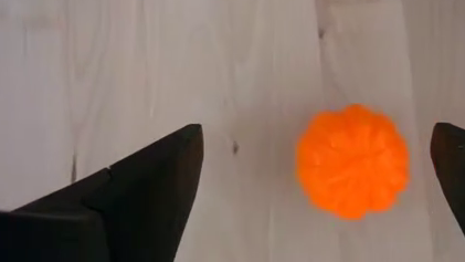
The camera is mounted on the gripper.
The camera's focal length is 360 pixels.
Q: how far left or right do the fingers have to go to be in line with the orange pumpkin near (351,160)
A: 2.2cm to the right, roughly.
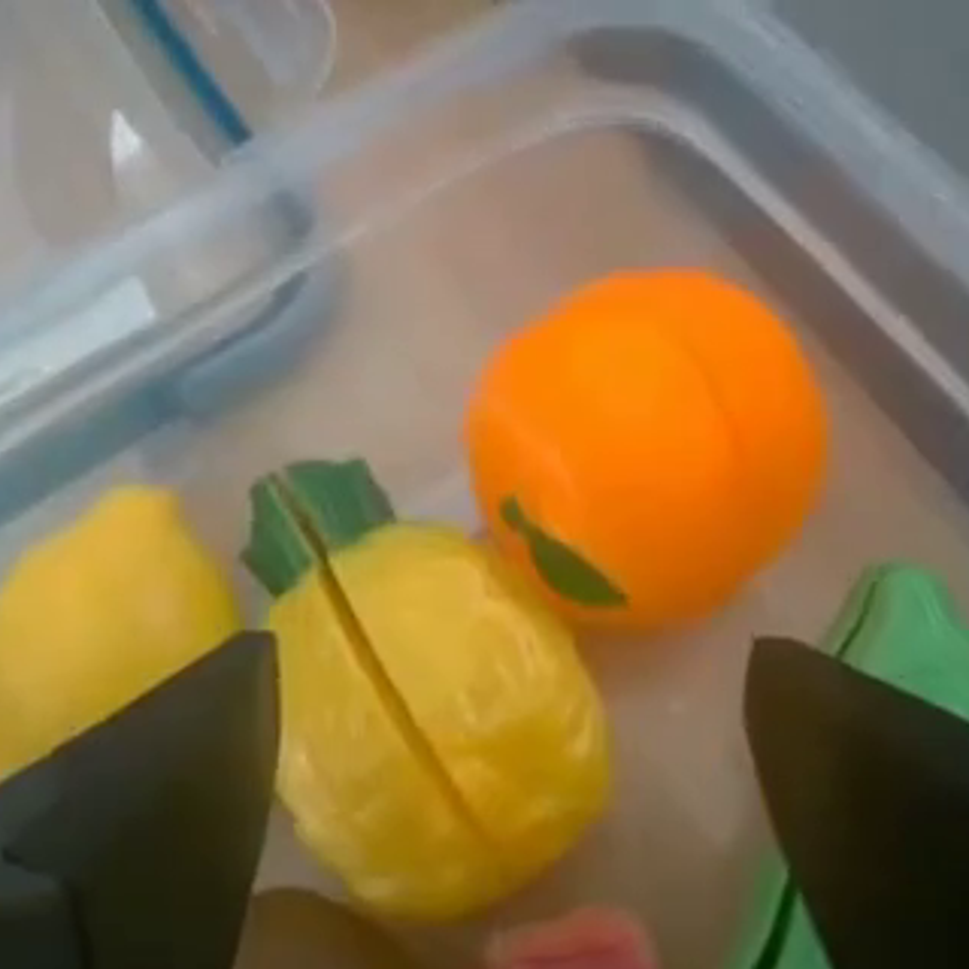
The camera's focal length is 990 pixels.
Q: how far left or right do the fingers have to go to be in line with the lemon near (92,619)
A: 5.6cm to the left, roughly.
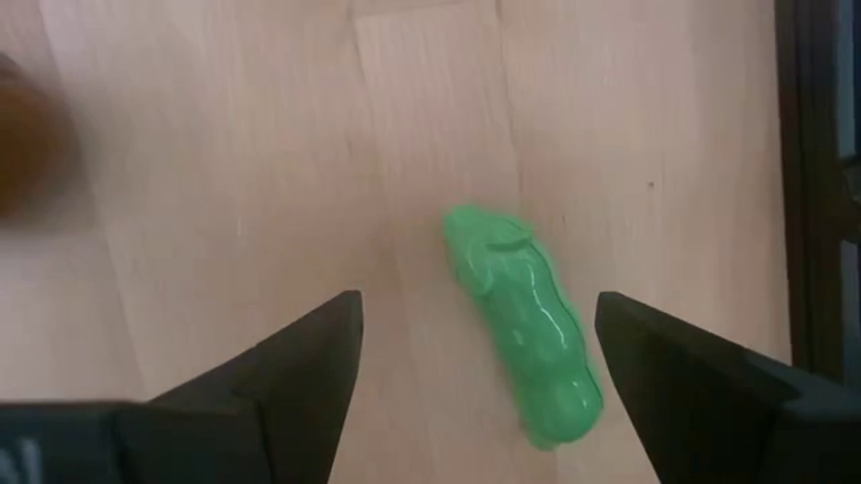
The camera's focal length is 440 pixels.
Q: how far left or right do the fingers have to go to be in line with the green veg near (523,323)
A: 1.7cm to the right, roughly.
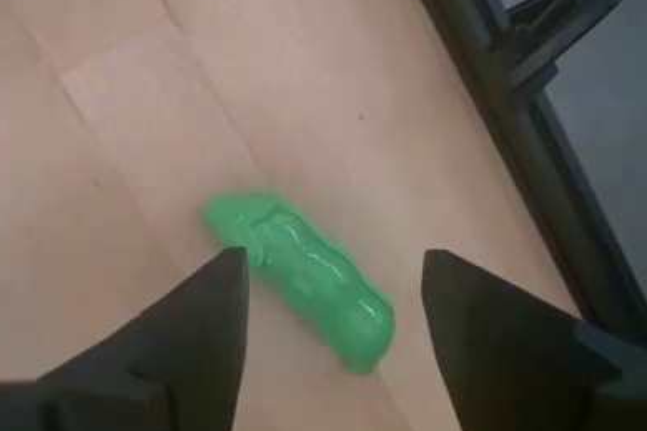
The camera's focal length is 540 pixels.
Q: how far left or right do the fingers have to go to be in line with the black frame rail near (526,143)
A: 9.5cm to the right, roughly.
